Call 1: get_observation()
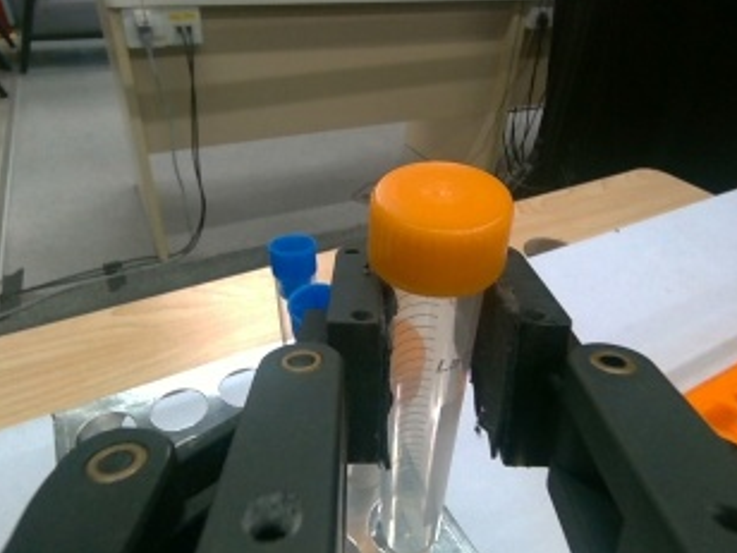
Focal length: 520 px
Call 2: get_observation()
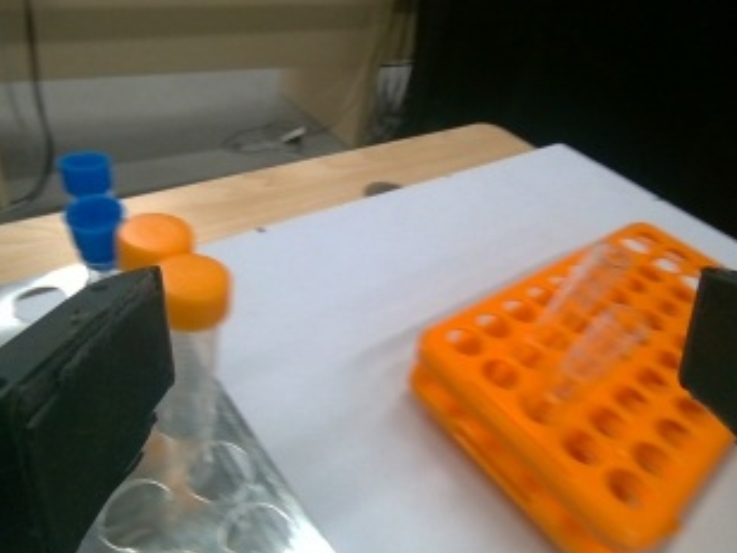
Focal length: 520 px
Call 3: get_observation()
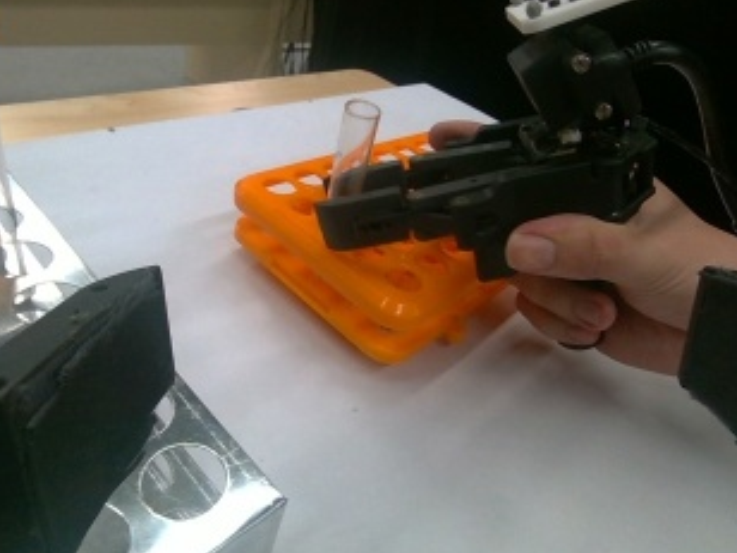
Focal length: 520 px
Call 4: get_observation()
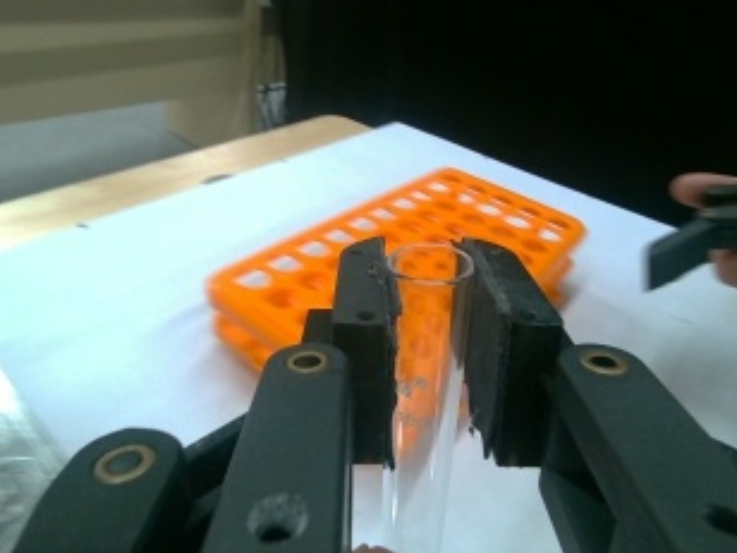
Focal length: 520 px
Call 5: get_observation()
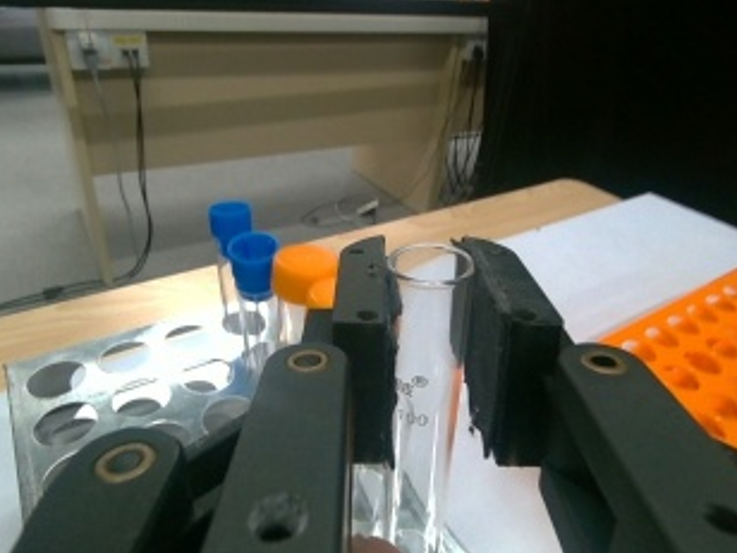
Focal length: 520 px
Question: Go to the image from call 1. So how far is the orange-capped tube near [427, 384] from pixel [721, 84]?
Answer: 132.6cm

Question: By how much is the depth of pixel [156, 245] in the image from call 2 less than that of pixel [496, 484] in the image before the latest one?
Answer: 10.0cm

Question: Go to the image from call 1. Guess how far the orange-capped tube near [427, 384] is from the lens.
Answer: 9.1cm

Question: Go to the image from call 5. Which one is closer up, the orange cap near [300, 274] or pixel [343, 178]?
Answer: The orange cap near [300, 274]

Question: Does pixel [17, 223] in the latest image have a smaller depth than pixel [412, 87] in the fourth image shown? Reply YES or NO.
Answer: NO

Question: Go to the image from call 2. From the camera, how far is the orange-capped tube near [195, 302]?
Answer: 13.2cm

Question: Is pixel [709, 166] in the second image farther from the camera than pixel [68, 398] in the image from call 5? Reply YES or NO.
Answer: YES

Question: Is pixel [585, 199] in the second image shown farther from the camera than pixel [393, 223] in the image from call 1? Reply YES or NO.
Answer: YES

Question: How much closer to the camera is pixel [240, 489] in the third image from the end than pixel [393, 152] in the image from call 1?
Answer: 215.9cm

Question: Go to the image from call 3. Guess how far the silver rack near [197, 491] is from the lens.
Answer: 11.8cm

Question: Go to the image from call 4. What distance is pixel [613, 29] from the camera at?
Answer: 98.9cm

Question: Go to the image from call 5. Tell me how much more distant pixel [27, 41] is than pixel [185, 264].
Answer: 167.8cm

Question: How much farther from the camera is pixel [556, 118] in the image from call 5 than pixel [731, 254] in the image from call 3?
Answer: 119.4cm

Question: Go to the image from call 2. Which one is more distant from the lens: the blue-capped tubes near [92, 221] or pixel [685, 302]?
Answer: Pixel [685, 302]

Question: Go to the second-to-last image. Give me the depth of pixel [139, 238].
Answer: 37.0cm

